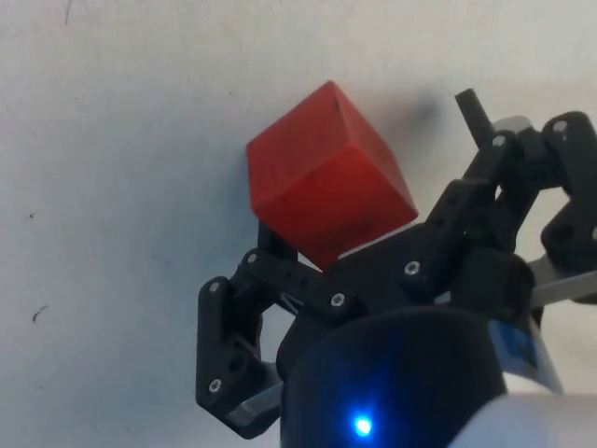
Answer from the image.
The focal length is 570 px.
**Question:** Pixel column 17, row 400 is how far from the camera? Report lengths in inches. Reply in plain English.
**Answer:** From the lens, pixel column 17, row 400 is about 14.2 inches away.

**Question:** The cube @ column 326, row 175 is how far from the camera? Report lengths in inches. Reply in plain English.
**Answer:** From the lens, the cube @ column 326, row 175 is about 8.2 inches away.

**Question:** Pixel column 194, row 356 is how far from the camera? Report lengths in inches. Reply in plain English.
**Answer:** From the lens, pixel column 194, row 356 is about 13.8 inches away.

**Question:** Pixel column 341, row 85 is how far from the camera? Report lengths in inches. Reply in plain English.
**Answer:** From the lens, pixel column 341, row 85 is about 9.6 inches away.

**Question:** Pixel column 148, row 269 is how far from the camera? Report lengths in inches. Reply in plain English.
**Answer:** From the lens, pixel column 148, row 269 is about 11.8 inches away.

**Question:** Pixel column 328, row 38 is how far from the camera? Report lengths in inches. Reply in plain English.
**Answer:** From the lens, pixel column 328, row 38 is about 9.0 inches away.

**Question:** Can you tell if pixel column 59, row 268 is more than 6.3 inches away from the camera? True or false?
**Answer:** true

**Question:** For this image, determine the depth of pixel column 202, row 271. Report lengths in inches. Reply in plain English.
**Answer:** From the viewpoint of this photo, pixel column 202, row 271 is 12.0 inches away.

